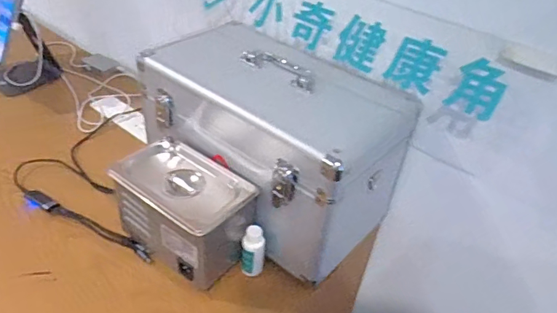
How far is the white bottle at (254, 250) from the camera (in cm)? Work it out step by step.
Opposite edges: (253, 224), (252, 276)
Physical size ≈ 6.9 cm
Size in pixels = √((253 - 252)² + (276 - 224)²) = 52 px
Focal length ≈ 450 px
Depth = focal length · physical size / size in pixels = 450 · 6.9 / 52 = 59.7 cm
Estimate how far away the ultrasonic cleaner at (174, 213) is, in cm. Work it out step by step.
Opposite edges: (108, 168), (237, 262)
Physical size ≈ 21.4 cm
Size in pixels = √((237 - 108)² + (262 - 168)²) = 160 px
Depth = focal length · physical size / size in pixels = 450 · 21.4 / 160 = 60.2 cm
